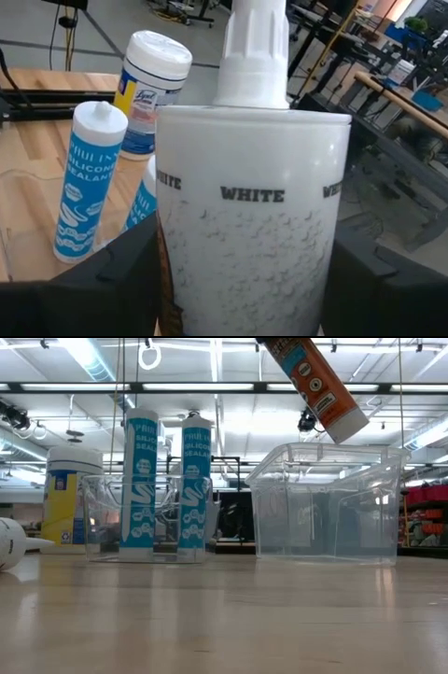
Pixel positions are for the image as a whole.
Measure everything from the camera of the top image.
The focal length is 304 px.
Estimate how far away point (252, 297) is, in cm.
6.8
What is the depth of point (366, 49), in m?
2.84
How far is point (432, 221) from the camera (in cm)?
225.0
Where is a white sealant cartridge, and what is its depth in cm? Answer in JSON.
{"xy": [251, 232], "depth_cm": 6.5}
